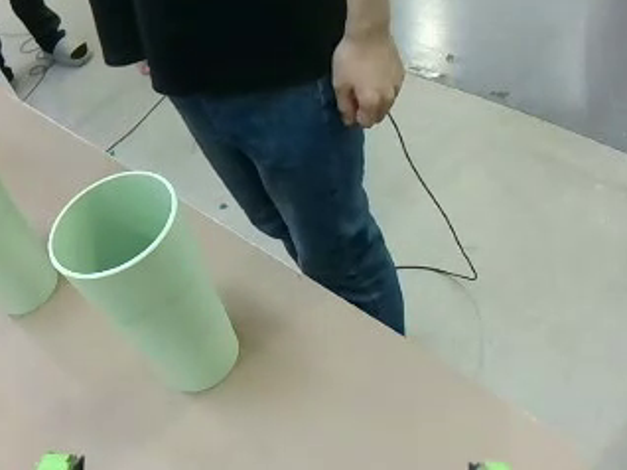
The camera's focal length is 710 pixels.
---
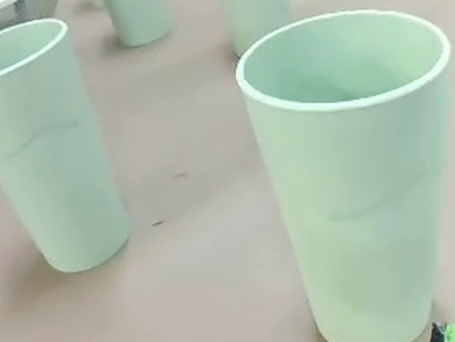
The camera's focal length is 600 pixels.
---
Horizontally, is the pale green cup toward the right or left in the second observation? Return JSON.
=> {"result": "right"}
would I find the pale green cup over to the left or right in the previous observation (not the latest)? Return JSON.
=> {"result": "left"}
